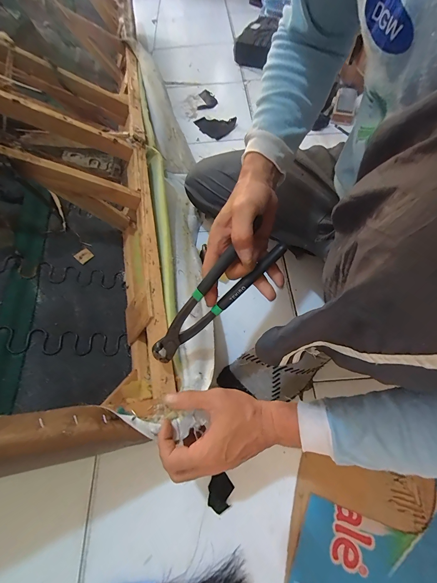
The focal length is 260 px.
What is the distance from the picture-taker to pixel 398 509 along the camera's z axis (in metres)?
0.404

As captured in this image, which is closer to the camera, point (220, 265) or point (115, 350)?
point (220, 265)

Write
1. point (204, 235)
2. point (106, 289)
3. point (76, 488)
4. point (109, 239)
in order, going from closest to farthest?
point (76, 488) < point (106, 289) < point (109, 239) < point (204, 235)

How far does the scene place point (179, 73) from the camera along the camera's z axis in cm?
112.5

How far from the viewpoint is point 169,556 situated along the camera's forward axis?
38.9 cm

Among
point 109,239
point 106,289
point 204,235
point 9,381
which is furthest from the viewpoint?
point 204,235

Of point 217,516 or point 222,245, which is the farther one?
point 217,516

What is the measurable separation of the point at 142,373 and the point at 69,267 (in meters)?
0.266

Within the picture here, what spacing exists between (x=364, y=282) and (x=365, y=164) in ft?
0.344

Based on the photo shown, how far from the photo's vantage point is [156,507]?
42.0 cm

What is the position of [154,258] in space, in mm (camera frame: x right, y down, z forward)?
(-113, -58, 466)

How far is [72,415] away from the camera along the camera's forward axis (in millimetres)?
293

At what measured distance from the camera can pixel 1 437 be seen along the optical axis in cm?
25.7

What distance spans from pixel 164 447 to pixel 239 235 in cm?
26.0

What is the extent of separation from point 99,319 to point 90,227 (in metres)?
0.229

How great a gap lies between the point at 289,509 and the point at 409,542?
174mm

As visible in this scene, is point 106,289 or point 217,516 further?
point 106,289

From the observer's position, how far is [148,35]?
1.333 metres

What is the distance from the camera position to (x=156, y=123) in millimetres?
738

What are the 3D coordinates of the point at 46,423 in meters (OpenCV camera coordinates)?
(-0.184, 0.140, 0.279)

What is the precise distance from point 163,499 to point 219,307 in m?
0.338

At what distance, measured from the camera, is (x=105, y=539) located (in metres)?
0.400

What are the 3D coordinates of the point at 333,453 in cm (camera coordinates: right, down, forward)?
(12.8, 18.1, 29.2)
